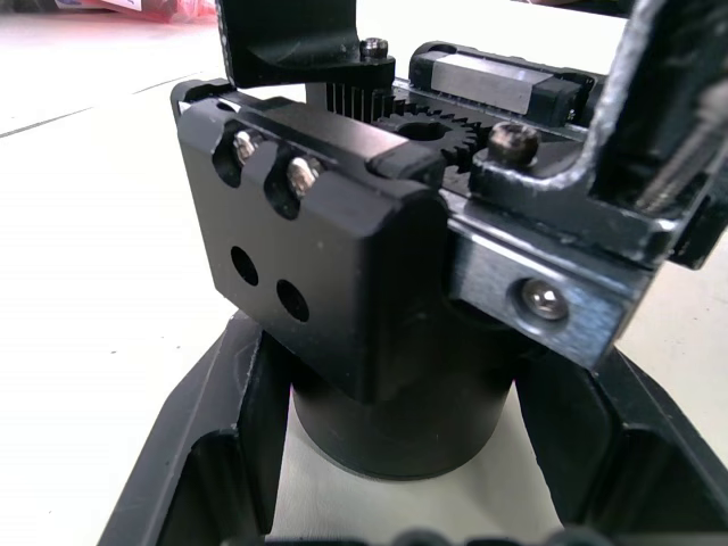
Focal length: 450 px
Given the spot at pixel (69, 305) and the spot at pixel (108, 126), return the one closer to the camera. the spot at pixel (69, 305)
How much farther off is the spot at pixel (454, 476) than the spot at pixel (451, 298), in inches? 1.4 inches
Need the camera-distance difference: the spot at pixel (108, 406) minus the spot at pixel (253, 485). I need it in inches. 1.4 inches
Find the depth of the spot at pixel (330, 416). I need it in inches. 3.1 inches
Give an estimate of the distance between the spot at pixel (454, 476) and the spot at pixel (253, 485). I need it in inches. 1.8 inches
